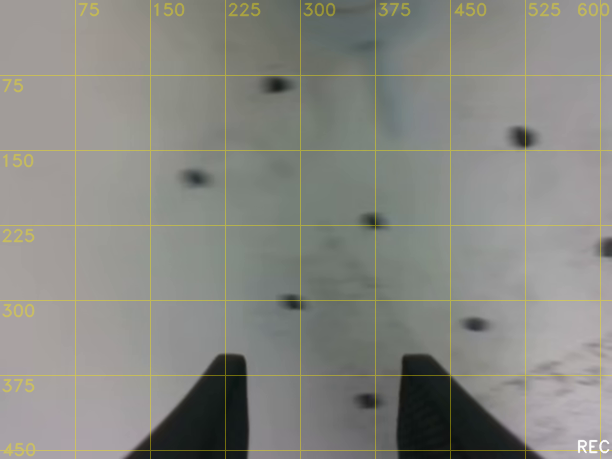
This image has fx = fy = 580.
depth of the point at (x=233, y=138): 30.3 cm
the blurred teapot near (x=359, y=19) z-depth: 27.2 cm
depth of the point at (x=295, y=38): 28.2 cm
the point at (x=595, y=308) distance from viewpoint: 27.8 cm
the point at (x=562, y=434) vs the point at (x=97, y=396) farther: the point at (x=97, y=396)
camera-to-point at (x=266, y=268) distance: 31.8 cm
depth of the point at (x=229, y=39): 29.0 cm
